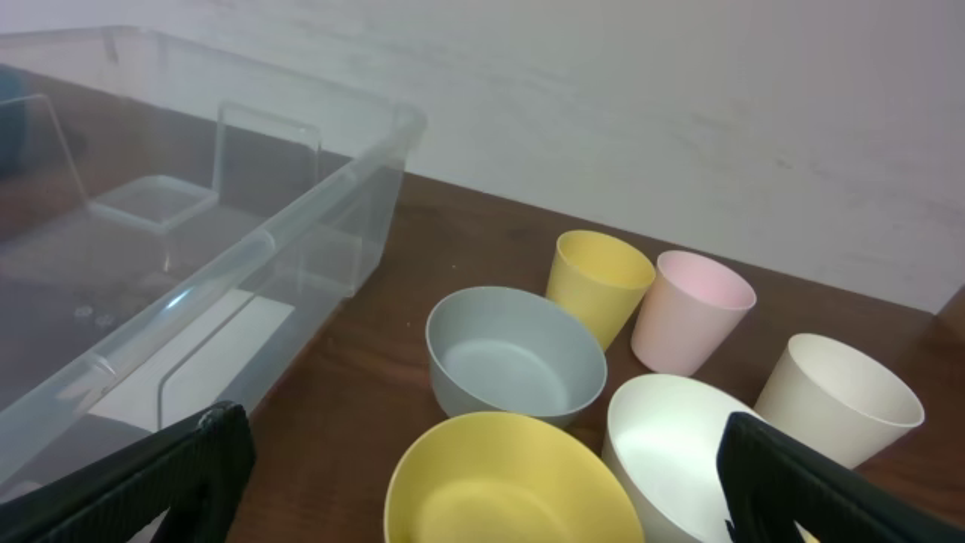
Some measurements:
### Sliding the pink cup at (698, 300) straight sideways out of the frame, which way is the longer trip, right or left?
Left

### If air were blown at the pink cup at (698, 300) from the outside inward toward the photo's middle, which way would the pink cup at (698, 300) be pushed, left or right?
Left

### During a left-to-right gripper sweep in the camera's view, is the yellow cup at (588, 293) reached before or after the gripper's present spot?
After

